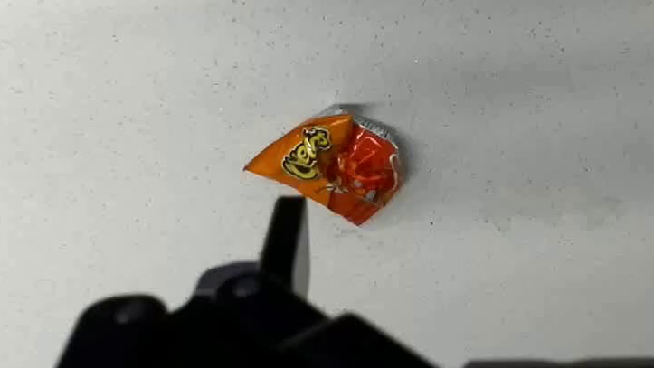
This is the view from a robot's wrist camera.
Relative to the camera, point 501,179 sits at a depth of 23.8 inches.
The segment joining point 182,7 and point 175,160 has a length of 5.6 inches.
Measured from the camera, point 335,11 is 20.9 inches away.
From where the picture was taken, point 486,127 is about 22.8 inches away.
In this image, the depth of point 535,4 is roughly 20.5 inches.
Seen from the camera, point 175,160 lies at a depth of 23.9 inches.
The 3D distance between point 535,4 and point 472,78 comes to 3.1 inches.
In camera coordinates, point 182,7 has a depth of 21.1 inches.
